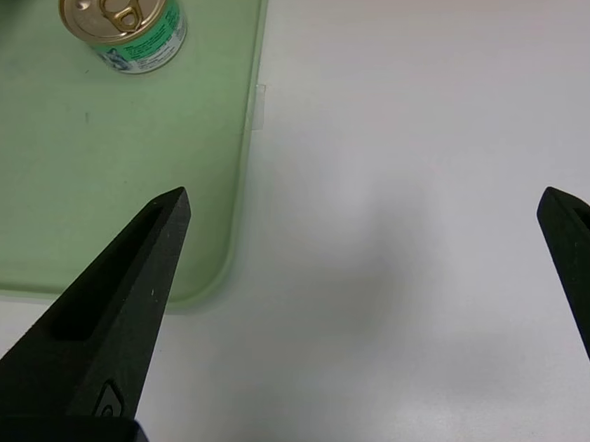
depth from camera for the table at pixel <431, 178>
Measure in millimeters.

262 millimeters

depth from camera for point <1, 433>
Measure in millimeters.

62 millimeters

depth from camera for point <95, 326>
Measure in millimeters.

86 millimeters

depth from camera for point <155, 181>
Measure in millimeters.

278 millimeters

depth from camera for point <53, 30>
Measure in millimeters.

321 millimeters

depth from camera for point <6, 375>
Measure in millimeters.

71 millimeters

